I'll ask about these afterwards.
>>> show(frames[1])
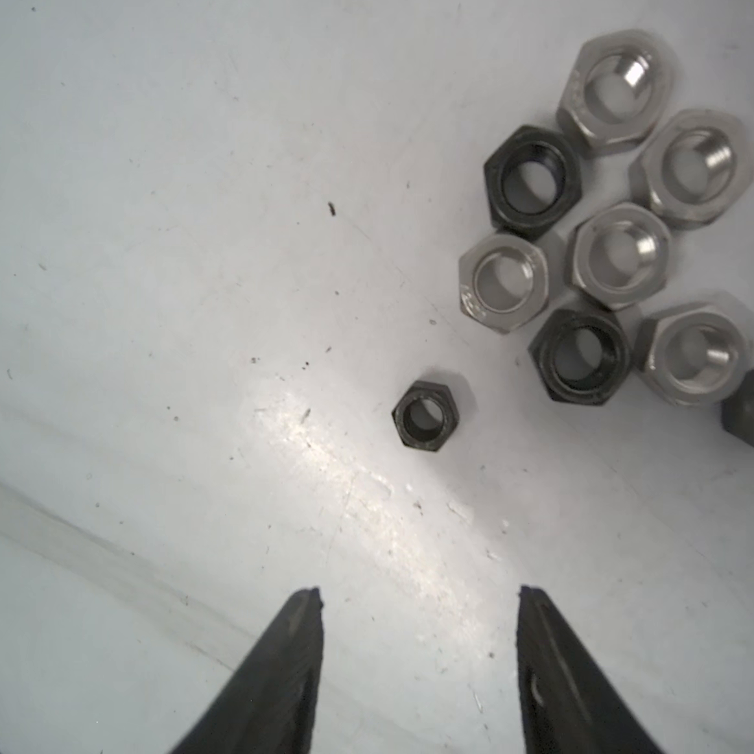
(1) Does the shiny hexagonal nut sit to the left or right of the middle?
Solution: right
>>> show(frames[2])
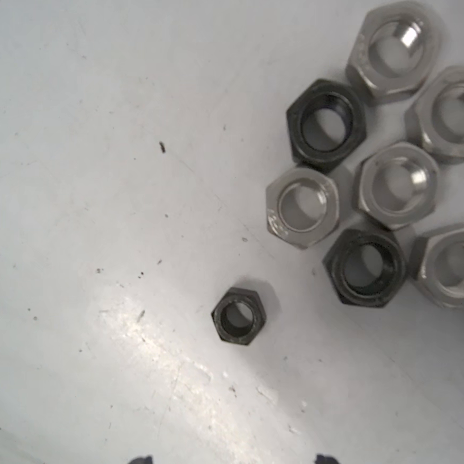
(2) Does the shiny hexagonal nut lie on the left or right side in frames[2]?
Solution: right
